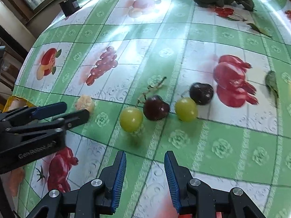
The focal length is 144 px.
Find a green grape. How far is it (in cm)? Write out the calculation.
Pixel: (131, 119)
Endpoints: (128, 132), (133, 107)
Apparent size = √((133 - 128)² + (132 - 107)²) = 25 px
Physical size ≈ 2.8 cm
Depth = focal length · physical size / apparent size = 144 · 2.8 / 25 = 16.1 cm
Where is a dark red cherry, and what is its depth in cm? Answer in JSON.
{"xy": [156, 108], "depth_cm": 15.1}
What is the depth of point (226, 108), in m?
0.148
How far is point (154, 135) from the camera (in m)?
0.162
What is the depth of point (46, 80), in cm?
28.5
